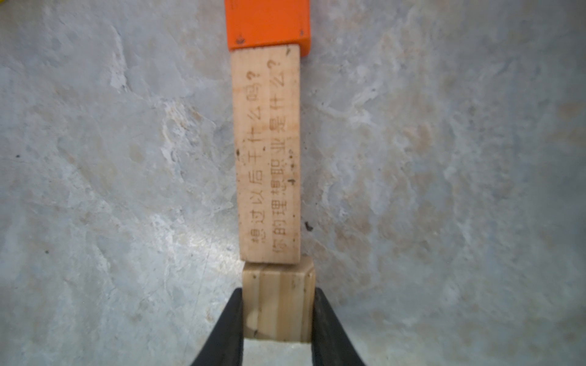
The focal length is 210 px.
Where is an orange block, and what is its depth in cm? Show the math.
Pixel: (266, 21)
Endpoints: (226, 28), (310, 28)
Apparent span = 310 - 226 = 84 px
True span ~ 2.9 cm
Distance = focal length * true span / apparent span = 210 * 2.9 / 84 = 7.2 cm
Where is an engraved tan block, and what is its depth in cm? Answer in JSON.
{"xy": [268, 152], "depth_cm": 7.7}
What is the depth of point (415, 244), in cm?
9.0
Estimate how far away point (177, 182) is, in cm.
9.9
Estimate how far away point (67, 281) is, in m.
0.115
